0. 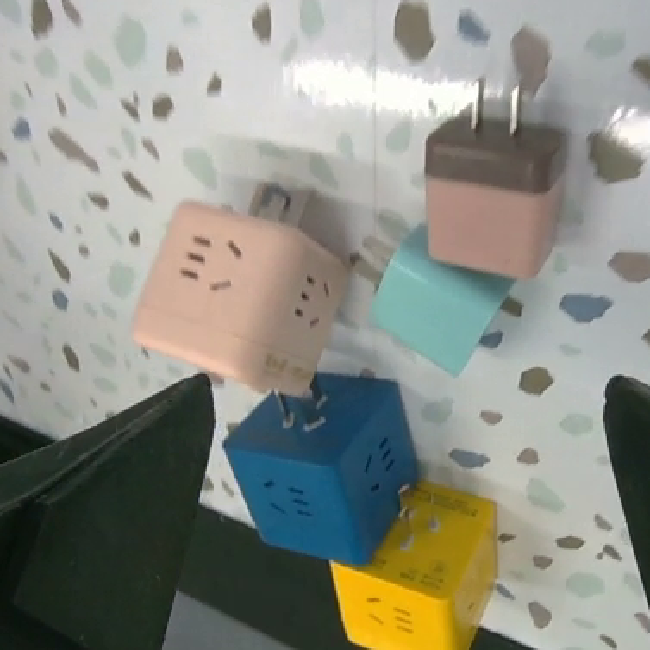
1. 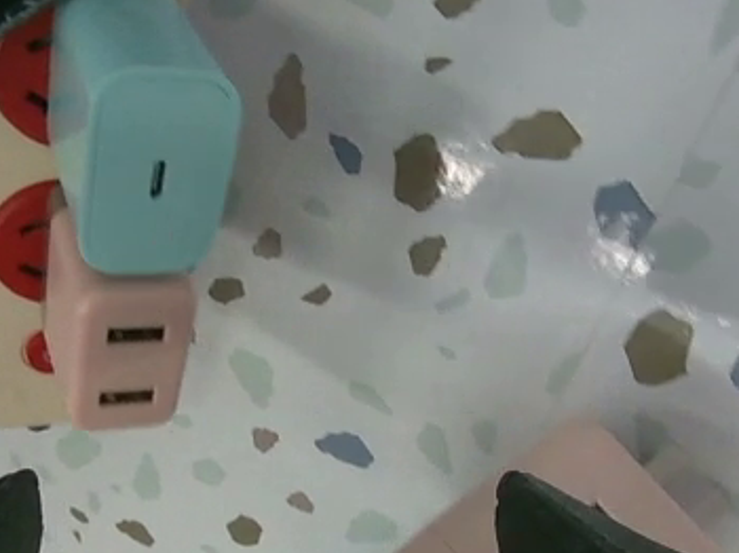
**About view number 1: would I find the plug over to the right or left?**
Left

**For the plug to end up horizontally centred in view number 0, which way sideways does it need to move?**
Left

